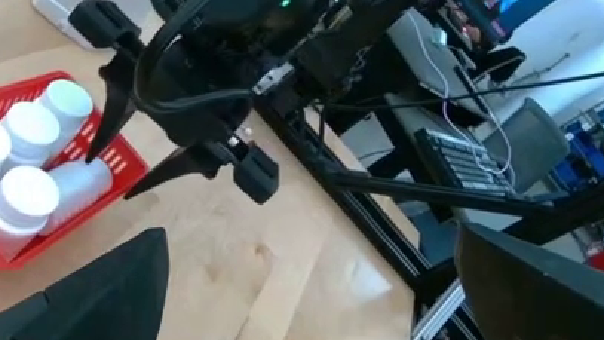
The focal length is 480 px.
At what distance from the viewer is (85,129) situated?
14.86 inches

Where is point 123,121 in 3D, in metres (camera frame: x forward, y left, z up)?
(0.335, 0.128, 0.035)

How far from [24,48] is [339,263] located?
0.455 meters

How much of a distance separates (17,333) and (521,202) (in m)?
0.718

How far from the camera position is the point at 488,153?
1355 millimetres

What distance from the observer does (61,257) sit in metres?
0.356

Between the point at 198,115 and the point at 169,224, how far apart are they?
0.222 metres

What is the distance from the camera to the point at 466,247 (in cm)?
10.6

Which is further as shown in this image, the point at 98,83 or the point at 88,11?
the point at 98,83

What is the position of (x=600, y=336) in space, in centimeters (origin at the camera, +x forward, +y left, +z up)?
(7.1, -4.1, -2.3)

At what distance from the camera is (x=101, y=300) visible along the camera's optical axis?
0.071 metres

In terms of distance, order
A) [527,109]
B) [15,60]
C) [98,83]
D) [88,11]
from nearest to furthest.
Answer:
[88,11]
[15,60]
[98,83]
[527,109]

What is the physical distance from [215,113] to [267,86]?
0.469 m

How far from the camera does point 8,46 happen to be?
0.423m

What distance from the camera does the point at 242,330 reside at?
458 mm

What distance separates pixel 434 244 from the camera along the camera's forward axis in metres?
0.952

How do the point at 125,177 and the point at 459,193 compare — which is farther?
the point at 459,193

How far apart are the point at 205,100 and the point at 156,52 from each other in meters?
0.038

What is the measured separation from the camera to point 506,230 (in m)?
0.711

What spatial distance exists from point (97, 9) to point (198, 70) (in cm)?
9.0

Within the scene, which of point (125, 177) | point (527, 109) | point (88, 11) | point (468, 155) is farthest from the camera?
point (527, 109)

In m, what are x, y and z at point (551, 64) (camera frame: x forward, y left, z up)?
(5.256, -2.631, 1.123)

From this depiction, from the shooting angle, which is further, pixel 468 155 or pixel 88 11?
pixel 468 155
